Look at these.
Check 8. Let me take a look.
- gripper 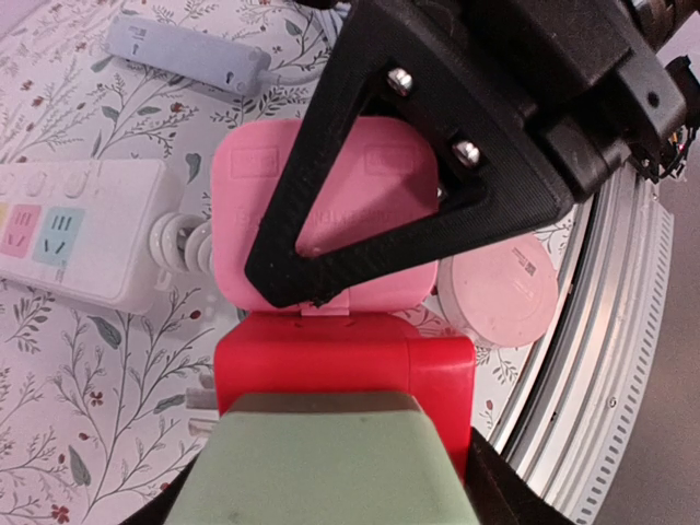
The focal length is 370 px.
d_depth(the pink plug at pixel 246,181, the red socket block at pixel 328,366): 2.1 cm
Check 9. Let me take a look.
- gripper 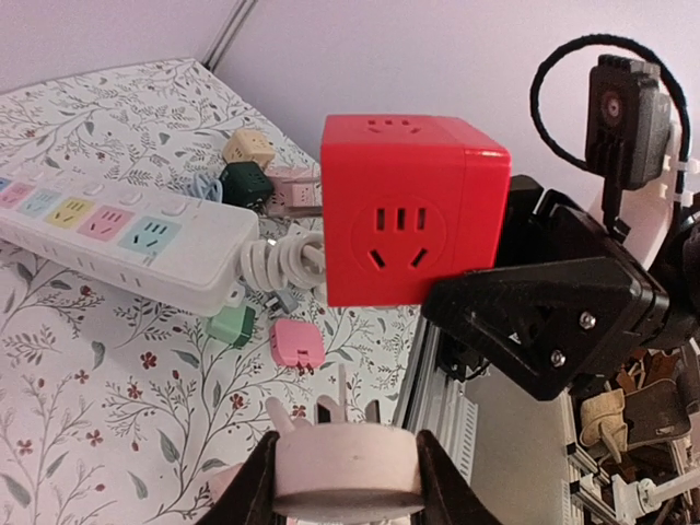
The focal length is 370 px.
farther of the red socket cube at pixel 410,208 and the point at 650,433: The point at 650,433
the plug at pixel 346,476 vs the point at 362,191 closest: The plug at pixel 346,476
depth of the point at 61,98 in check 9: 40.1 cm
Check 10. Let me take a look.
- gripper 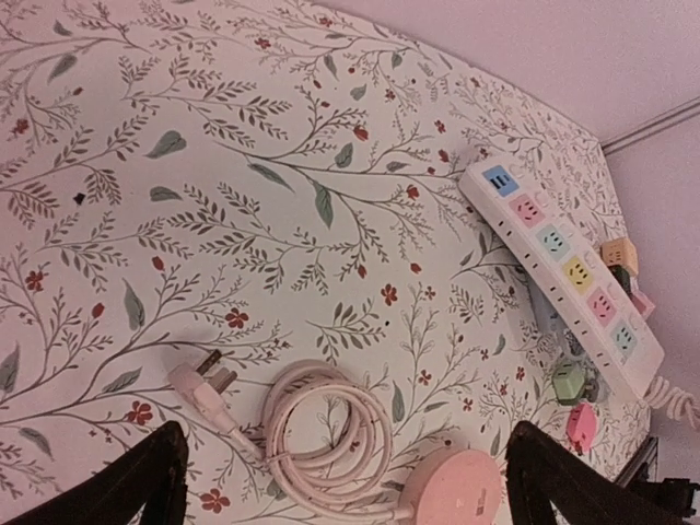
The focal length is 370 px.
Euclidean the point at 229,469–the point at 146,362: 8.9 cm
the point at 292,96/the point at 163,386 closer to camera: The point at 163,386
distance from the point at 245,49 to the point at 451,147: 24.2 cm
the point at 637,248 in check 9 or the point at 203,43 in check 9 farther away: The point at 203,43 in check 9
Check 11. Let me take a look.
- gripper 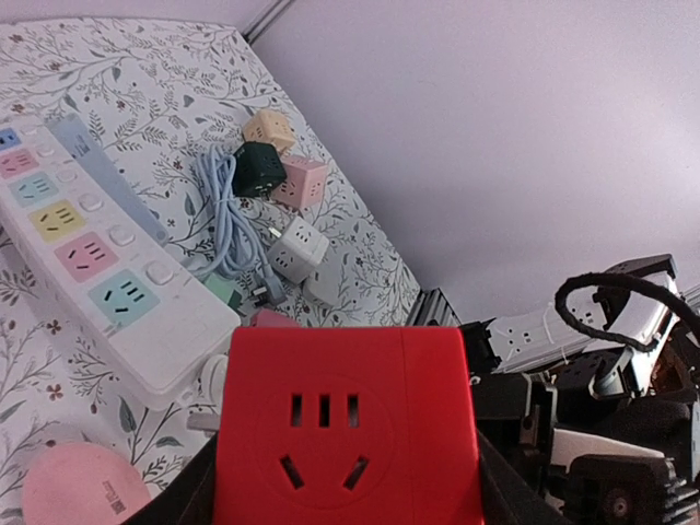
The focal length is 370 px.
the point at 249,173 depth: 45.9 cm
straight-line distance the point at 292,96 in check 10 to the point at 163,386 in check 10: 25.3 cm
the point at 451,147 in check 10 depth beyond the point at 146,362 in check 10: 19.5 cm
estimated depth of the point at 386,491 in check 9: 6.5 cm
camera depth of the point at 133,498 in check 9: 22.4 cm
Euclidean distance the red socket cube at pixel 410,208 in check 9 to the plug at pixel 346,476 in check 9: 7.6 cm
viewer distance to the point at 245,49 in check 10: 29.3 cm
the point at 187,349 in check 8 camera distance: 23.9 cm
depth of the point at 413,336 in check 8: 8.2 cm
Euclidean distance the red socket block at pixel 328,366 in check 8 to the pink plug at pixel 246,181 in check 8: 5.4 cm
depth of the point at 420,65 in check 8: 6.9 cm
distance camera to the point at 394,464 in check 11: 7.3 cm
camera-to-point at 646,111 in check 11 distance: 50.9 cm
